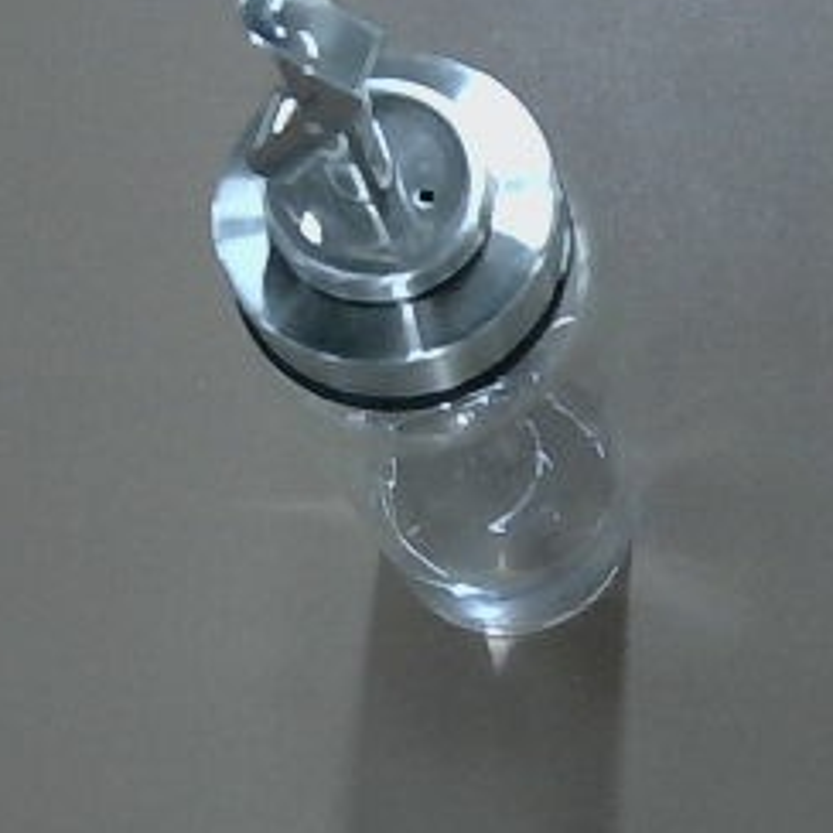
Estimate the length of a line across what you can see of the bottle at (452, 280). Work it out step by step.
Actual span ≈ 5.2 cm
Edges: (271, 358), (582, 226)
Apparent span = √((582 - 271)² + (358 - 226)²) = 338 px
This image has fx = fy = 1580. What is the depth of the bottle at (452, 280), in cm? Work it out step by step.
Distance from the camera = focal length · actual span / apparent span = 1580 · 5.2 / 338 = 24.3 cm
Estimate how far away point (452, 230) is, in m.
0.22
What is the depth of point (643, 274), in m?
0.40
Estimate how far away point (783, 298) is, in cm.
40.1
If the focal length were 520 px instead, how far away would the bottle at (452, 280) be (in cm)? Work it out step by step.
Distance from the camera = focal length · actual span / apparent span = 520 · 5.2 / 338 = 8.0 cm
